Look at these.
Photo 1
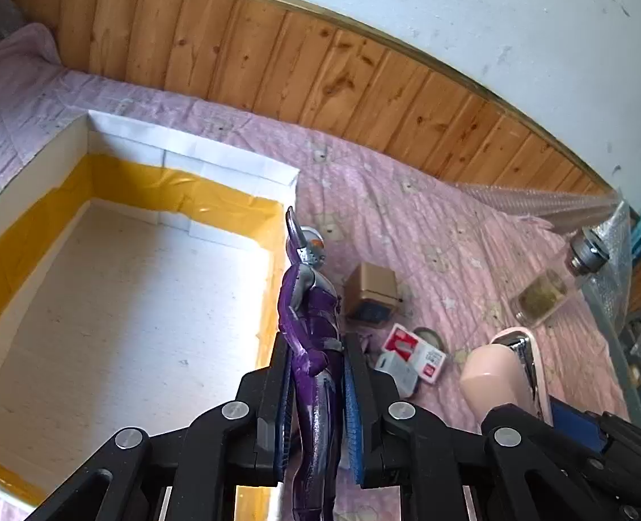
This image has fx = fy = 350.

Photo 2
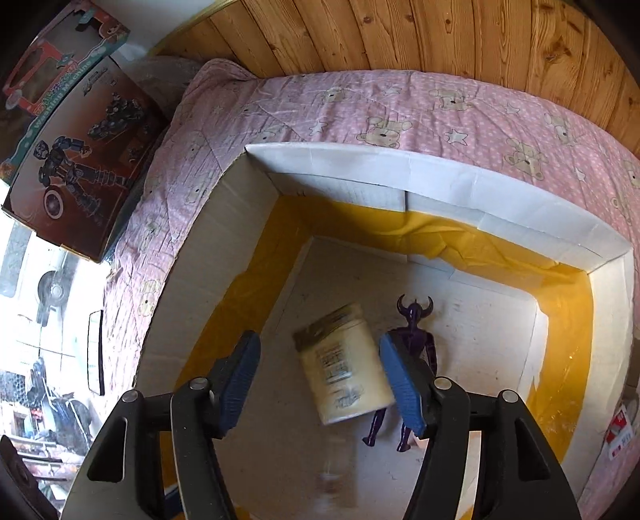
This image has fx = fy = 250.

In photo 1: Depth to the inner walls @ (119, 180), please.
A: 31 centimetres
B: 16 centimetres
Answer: A
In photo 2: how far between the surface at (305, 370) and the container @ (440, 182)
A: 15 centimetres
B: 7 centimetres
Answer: A
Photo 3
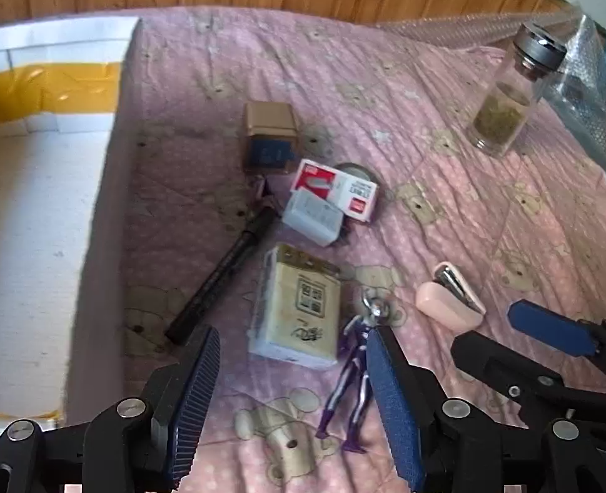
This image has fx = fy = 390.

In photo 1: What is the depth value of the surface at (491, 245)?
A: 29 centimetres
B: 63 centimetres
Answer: B
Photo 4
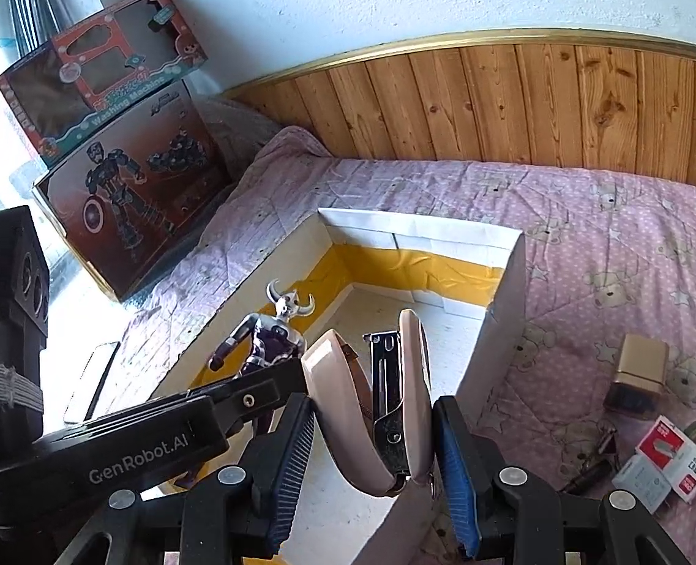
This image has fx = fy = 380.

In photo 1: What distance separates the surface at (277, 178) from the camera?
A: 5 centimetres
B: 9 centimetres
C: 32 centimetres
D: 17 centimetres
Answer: C
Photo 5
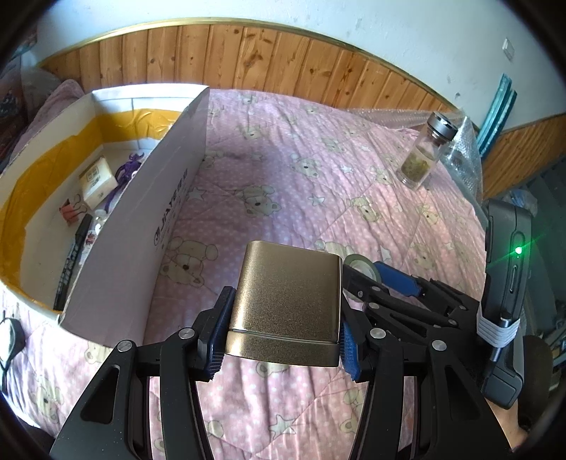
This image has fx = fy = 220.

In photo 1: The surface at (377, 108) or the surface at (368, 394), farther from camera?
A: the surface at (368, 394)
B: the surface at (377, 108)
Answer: B
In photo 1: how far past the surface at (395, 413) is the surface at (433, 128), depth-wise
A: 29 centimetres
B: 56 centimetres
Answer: B
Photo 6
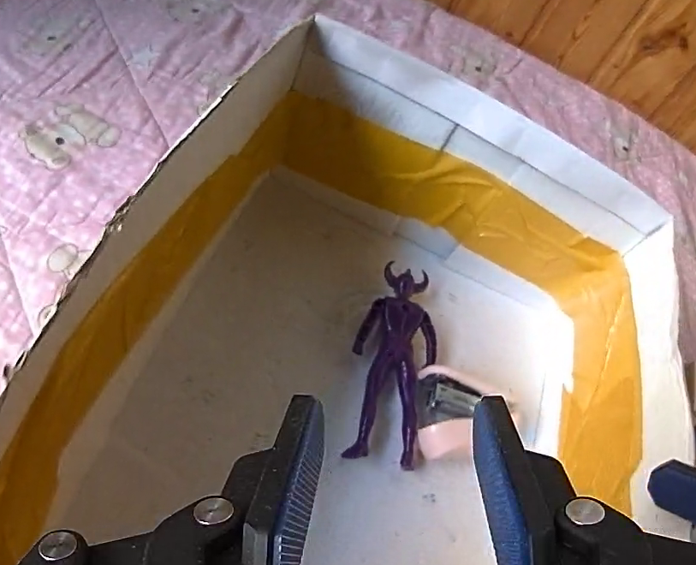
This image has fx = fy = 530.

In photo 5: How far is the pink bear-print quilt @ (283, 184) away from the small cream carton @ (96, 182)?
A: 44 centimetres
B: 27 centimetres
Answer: B
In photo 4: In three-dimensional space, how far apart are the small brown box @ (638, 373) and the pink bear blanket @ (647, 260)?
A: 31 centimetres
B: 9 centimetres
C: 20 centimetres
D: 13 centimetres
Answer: C
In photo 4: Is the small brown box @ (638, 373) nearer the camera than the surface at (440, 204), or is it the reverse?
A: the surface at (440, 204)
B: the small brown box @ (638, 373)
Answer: B
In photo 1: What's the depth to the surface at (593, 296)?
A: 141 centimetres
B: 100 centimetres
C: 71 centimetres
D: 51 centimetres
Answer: C
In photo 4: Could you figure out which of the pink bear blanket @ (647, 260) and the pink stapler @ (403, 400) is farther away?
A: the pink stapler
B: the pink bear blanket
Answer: B
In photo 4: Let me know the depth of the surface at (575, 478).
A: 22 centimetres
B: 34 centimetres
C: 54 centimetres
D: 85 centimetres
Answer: A
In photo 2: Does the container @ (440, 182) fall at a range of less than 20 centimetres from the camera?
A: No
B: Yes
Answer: B
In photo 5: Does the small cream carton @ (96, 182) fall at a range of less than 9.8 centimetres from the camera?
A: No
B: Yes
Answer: A
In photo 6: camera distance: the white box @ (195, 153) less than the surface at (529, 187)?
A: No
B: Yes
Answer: B
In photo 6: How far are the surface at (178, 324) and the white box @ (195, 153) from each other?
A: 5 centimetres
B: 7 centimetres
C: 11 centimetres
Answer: C
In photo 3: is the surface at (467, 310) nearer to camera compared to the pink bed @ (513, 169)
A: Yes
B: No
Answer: A
